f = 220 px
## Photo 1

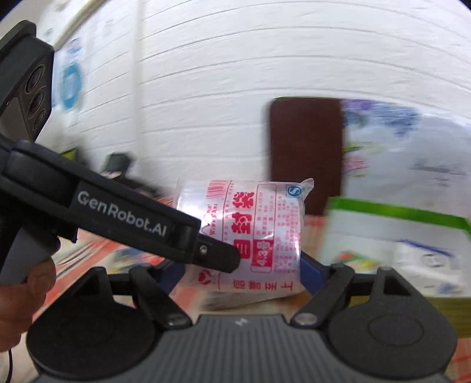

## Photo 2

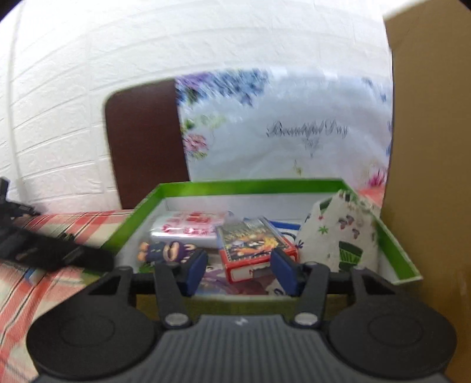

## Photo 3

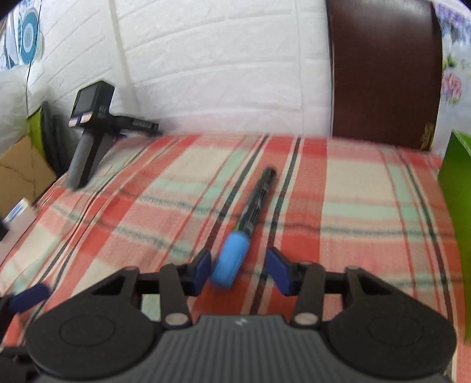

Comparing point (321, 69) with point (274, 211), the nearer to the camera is point (274, 211).
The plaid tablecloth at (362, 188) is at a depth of 202 millimetres.
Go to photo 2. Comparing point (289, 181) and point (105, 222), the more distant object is point (105, 222).
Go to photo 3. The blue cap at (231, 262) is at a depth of 147 millimetres.
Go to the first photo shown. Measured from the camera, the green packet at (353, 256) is 272 millimetres away.
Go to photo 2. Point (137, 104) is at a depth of 355 millimetres.
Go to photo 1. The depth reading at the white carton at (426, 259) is 213 millimetres.
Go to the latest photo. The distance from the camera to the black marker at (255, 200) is 188 millimetres.
